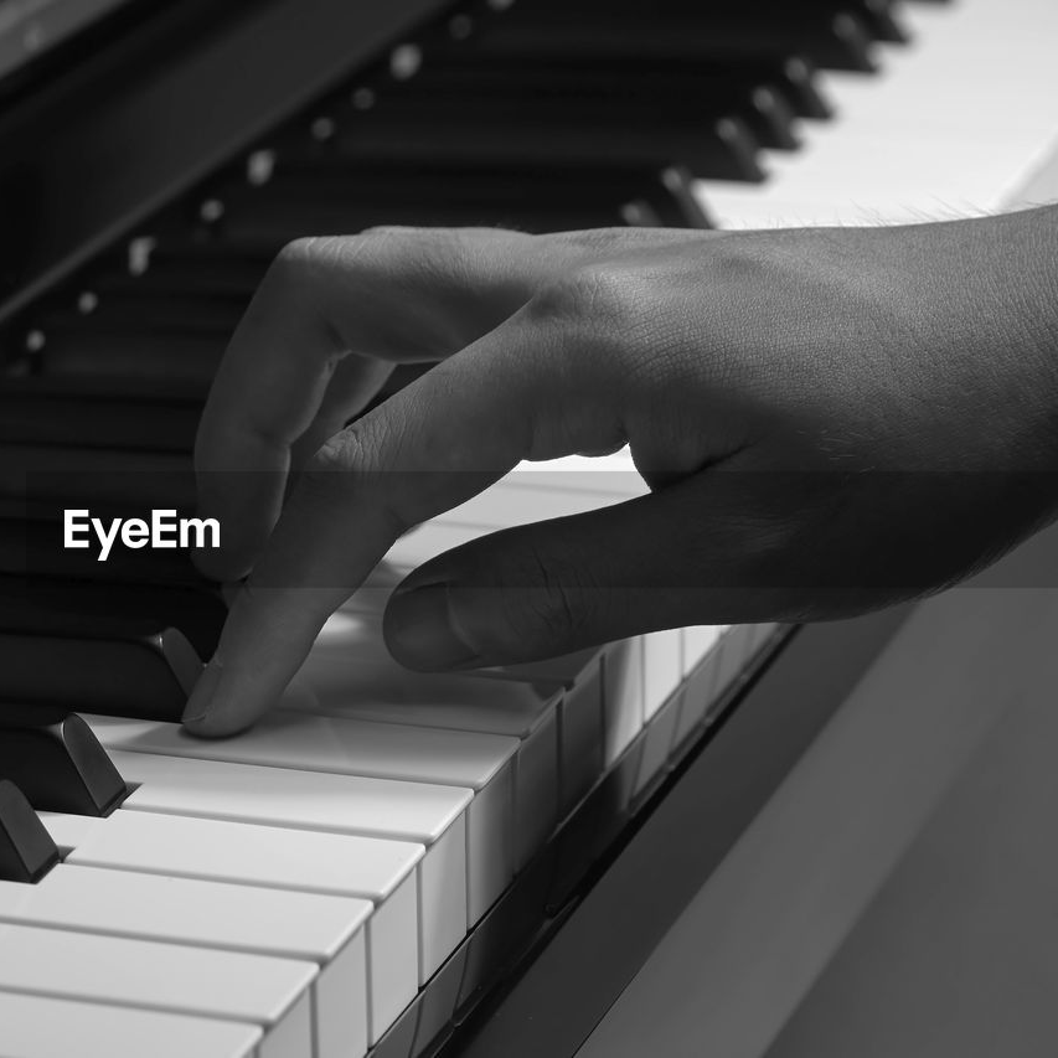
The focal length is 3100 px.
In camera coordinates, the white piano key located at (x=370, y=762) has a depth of 448 millimeters.
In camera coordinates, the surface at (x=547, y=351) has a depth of 453 millimeters.
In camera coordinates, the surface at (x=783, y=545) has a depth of 460 millimeters.
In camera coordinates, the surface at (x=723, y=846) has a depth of 513 millimeters.
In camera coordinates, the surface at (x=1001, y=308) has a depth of 477 millimeters.
